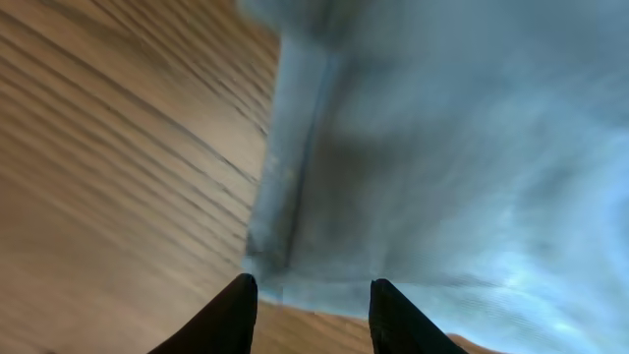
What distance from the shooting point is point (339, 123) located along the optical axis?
9.3 centimetres

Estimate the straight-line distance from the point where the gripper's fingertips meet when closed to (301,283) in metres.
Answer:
0.034

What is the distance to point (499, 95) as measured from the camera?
0.270 feet

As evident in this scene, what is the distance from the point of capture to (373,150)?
0.313ft

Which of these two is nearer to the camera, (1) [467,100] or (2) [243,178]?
(1) [467,100]

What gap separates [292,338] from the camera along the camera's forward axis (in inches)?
5.81

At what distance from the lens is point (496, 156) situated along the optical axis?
0.091 meters

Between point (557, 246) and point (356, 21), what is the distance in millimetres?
94

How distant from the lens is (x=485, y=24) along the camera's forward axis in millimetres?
75

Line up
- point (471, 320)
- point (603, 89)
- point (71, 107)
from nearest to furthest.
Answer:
point (603, 89)
point (71, 107)
point (471, 320)

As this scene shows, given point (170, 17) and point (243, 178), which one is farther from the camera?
point (243, 178)

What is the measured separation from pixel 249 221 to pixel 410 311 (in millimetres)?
65

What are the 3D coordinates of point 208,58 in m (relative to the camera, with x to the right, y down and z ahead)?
(-0.029, -0.033, 0.088)

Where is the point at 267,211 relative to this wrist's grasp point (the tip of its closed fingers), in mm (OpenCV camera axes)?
(-16, -22, 17)

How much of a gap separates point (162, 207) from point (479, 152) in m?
0.108

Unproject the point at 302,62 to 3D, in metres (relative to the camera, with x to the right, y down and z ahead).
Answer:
(-0.004, -0.031, 0.085)

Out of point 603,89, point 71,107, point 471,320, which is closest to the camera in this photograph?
point 603,89

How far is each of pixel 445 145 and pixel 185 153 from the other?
0.081 meters

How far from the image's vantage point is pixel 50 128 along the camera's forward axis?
106 mm

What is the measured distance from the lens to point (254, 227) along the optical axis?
4.59 inches

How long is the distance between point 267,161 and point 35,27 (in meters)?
0.075

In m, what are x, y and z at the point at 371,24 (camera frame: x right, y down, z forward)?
(0.014, -0.038, 0.078)

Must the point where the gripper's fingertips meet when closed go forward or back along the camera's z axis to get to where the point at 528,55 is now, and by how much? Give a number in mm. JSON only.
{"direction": "back", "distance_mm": 18}

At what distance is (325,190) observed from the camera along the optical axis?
0.105m

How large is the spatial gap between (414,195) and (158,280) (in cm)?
11.3

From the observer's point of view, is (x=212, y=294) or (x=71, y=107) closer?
(x=71, y=107)

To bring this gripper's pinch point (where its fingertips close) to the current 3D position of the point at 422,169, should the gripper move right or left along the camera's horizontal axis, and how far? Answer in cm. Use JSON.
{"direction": "right", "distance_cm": 3.3}
